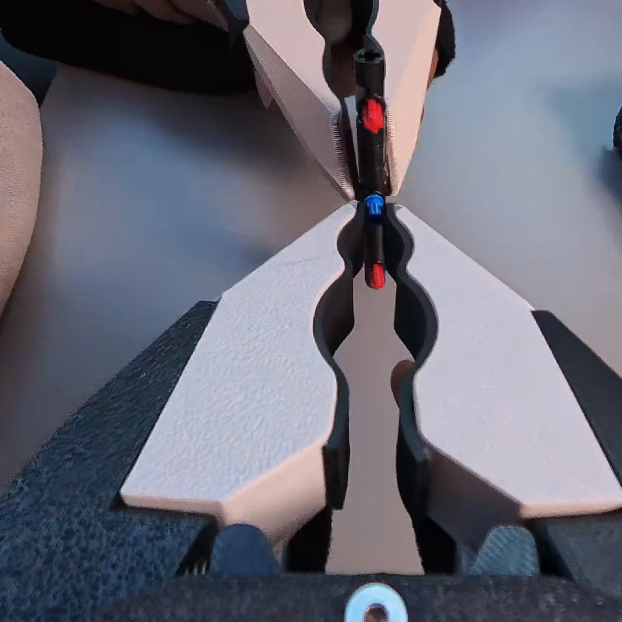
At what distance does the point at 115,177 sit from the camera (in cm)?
26.5

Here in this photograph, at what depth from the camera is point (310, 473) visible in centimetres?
7.2

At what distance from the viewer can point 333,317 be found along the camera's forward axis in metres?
0.102

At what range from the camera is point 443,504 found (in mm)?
74

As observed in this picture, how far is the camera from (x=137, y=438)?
7.7 centimetres

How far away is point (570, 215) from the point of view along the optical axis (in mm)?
238

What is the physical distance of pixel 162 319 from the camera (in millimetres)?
223

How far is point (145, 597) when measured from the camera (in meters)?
0.057
